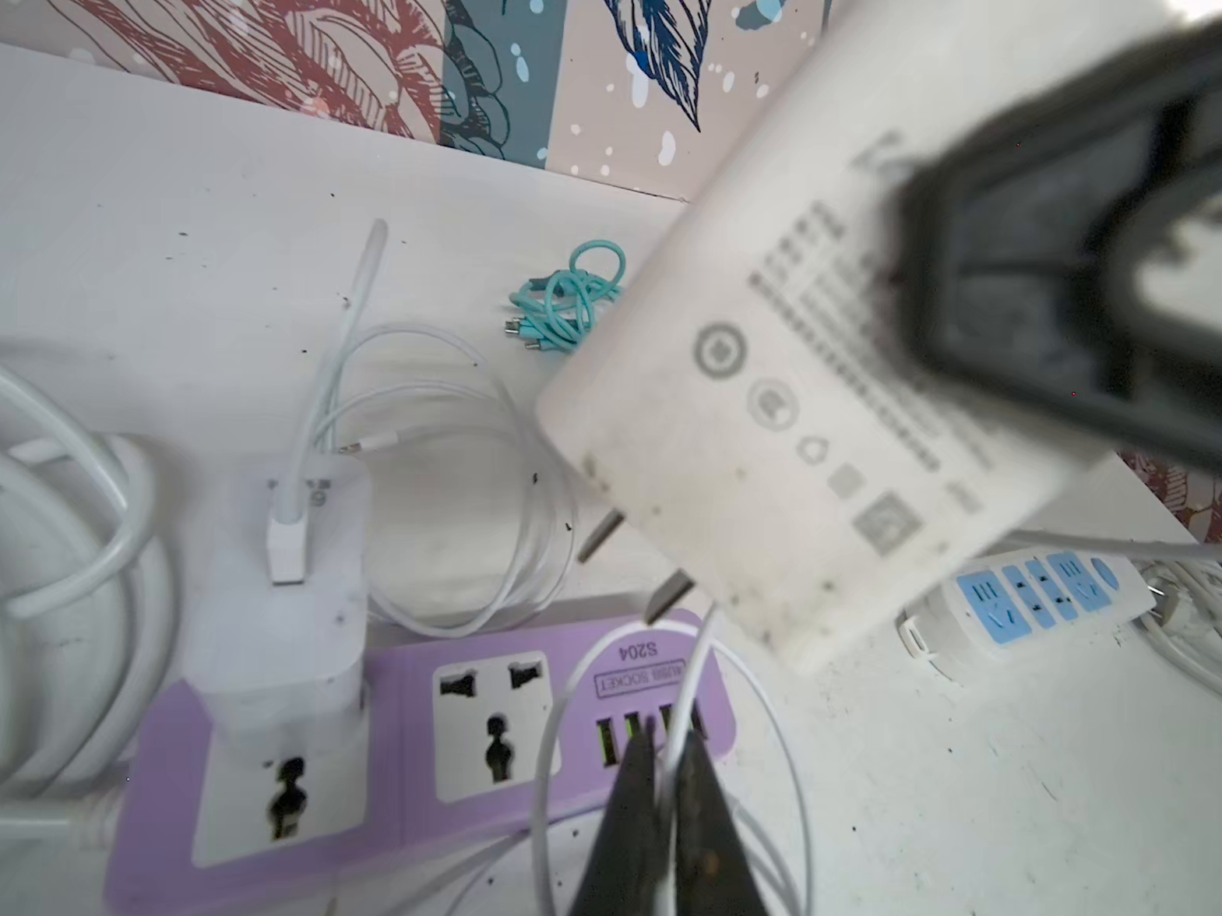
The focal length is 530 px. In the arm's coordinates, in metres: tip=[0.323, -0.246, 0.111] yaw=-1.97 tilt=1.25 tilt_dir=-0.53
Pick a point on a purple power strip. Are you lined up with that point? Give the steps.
Purple power strip: pixel (158, 890)
Spot straight below the gripper: (661, 753)
Error right in the image ≈ -0.085 m
Error up in the image ≈ -0.015 m
Image right, in the arm's axes = (cos(yaw), sin(yaw)) = (cos(-1.97), sin(-1.97)) = (-0.389, -0.921)
Image up, in the arm's axes = (-sin(yaw), cos(yaw)) = (0.921, -0.389)
Move = error right * image right + error up * image up = -0.085 * (-0.389, -0.921) + (-0.015) * (0.921, -0.389) = (0.019, 0.084) m
Target = tip + move = (0.323, -0.246) + (0.019, 0.084) = (0.342, -0.162) m
Length of the move = sqrt(0.019^2 + 0.084^2) = 0.086 m
Lined up (within 0.02 m)? 0.086 >= 0.02, so no
